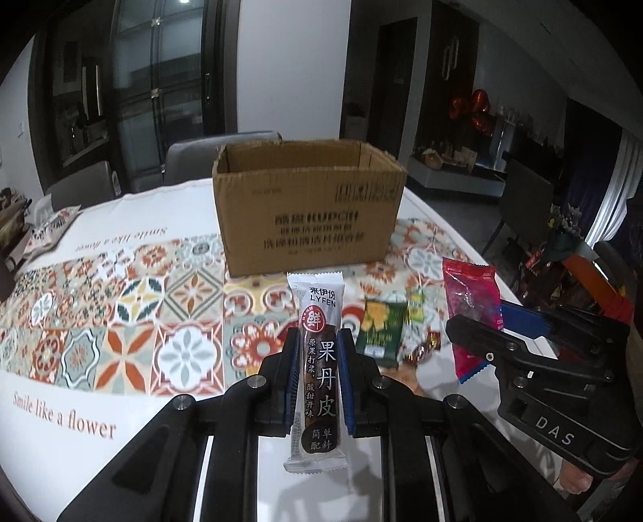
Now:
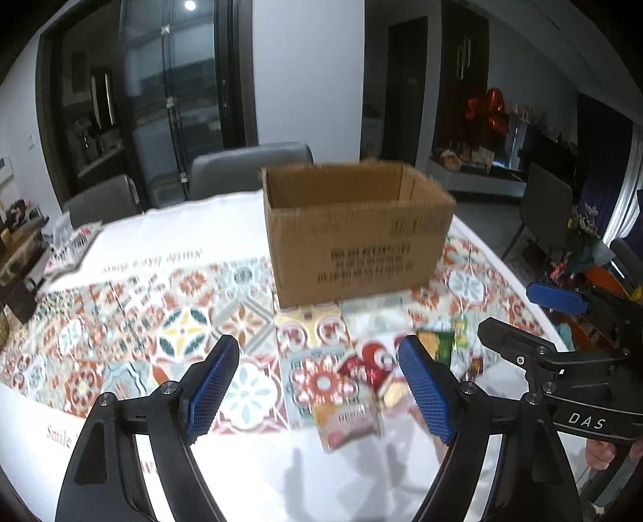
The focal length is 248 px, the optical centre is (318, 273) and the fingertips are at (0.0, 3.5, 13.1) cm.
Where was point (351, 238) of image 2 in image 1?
[294, 202]
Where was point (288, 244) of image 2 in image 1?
[232, 207]
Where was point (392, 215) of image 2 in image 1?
[336, 178]
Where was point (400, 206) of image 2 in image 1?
[344, 170]
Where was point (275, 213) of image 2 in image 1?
[220, 175]
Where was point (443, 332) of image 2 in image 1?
[395, 303]
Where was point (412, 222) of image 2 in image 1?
[357, 188]
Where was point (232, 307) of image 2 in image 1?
[186, 276]
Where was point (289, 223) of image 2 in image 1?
[231, 185]
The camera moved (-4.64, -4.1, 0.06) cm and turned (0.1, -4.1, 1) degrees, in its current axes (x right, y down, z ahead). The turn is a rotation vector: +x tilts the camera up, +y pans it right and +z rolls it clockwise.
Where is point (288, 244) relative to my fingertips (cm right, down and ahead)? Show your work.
Same point in image 1: (232, 207)
Lens distortion: too large to triangulate
Depth by eye ~ 26.2 cm
Right of the camera = (x - centre x) * depth / focal length = (288 - 318) * 26.2 / 248 = -3.2 cm
Down from the camera = (y - centre y) * depth / focal length = (244 - 273) * 26.2 / 248 = -3.1 cm
From the fingertips = (right, down, depth) - fingertips = (-3.2, -3.1, 26.2) - (0.0, 3.5, 13.1) = (-3.2, -6.6, 13.1) cm
Between the fingers? no
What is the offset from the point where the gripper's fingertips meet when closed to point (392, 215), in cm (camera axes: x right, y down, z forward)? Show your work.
Same point in image 1: (336, 178)
Lens distortion: too large to triangulate
Depth by eye ~ 25.9 cm
Right of the camera ~ 8.2 cm
Down from the camera ~ -6.4 cm
From the fingertips = (right, down, depth) - fingertips = (8.2, -6.4, 25.9) - (0.0, 3.5, 13.1) = (8.2, -9.9, 12.8) cm
Between the fingers? no
